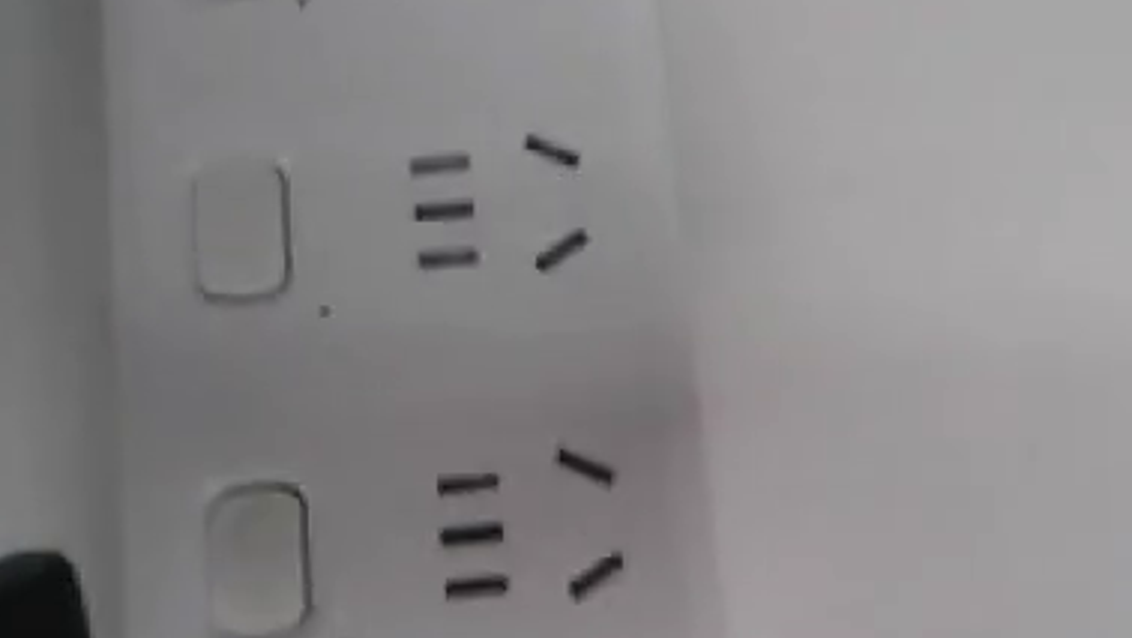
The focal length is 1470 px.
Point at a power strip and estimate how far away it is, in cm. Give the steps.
Pixel: (426, 627)
Edges: (125, 396), (690, 377)
Apparent size = √((690 - 125)² + (396 - 377)²) = 565 px
Real size ≈ 7.1 cm
Distance = focal length × real size / apparent size = 1470 × 7.1 / 565 = 18.5 cm
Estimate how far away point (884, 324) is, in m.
0.223
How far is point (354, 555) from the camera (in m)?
0.181
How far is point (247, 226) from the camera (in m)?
0.189
